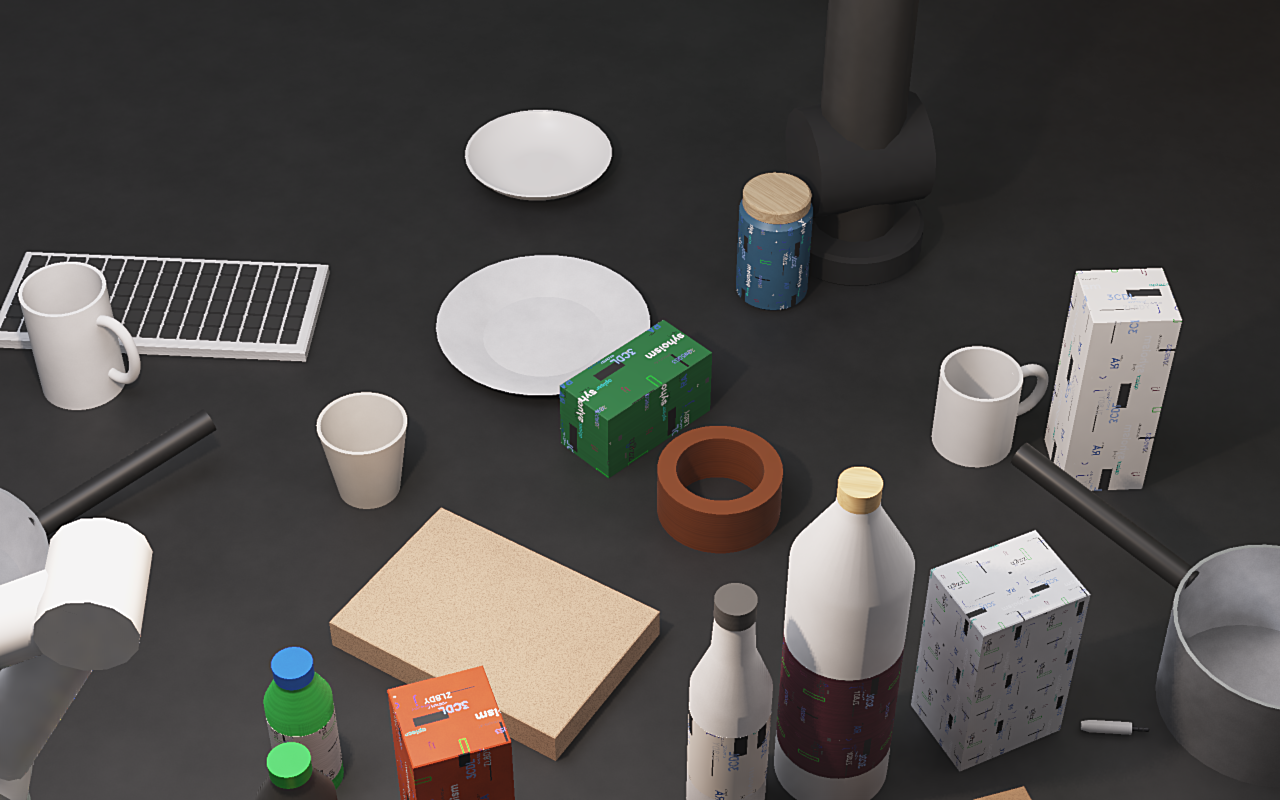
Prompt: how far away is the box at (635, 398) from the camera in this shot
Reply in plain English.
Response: Depth: 6.0 ft.

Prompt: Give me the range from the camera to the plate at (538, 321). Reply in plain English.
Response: Roughly 6.6 ft from the viewpoint.

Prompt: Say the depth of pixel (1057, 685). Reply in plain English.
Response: Close to 5.3 ft.

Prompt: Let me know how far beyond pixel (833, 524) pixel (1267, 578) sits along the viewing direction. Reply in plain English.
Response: By about 0.9 ft.

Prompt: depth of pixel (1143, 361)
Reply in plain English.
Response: Roughly 5.7 ft from the viewpoint.

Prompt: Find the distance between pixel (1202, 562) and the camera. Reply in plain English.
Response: Around 5.5 ft.

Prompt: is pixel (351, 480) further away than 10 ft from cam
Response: no

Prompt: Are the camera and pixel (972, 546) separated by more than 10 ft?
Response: no

